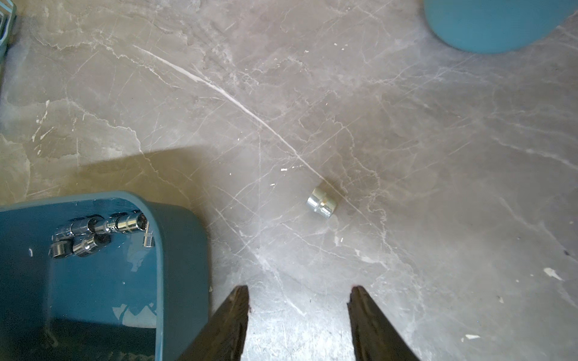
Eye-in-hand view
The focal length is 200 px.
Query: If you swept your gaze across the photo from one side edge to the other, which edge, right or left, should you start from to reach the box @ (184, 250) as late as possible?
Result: right
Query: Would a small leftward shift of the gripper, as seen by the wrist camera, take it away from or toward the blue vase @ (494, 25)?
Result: away from
